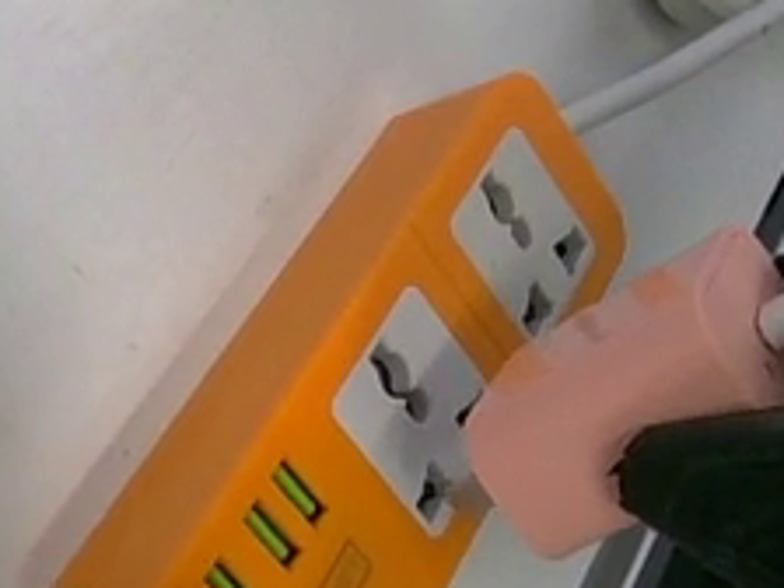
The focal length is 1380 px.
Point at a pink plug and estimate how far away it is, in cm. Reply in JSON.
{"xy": [666, 348], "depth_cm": 19.1}
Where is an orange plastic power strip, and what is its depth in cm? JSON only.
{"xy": [295, 505], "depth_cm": 22.6}
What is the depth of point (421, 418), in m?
0.247
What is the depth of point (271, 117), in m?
0.272
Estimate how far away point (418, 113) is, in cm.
28.7
